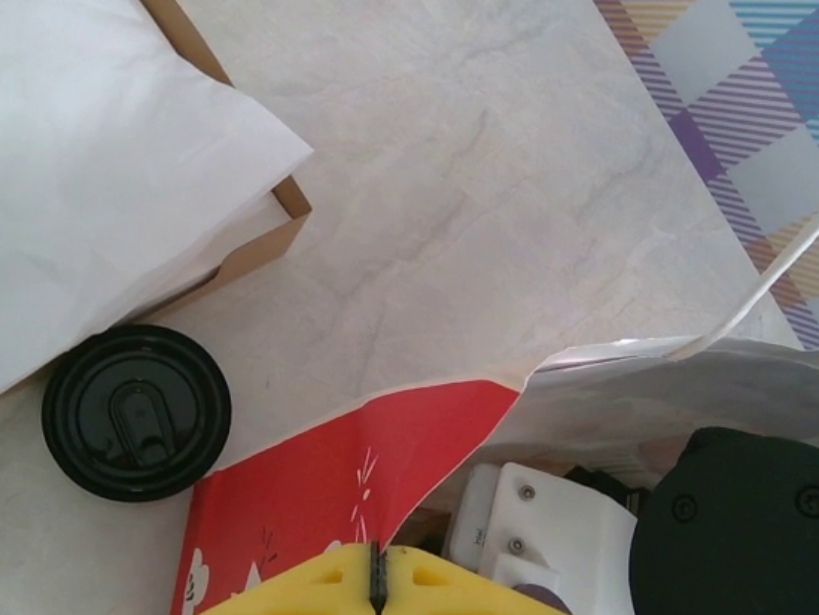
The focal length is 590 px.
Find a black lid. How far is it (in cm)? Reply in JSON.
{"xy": [137, 402], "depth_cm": 31.0}
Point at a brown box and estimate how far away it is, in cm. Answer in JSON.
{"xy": [270, 246], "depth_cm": 35.8}
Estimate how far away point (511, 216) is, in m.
0.49
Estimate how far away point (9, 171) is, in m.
0.30
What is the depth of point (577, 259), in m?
0.51
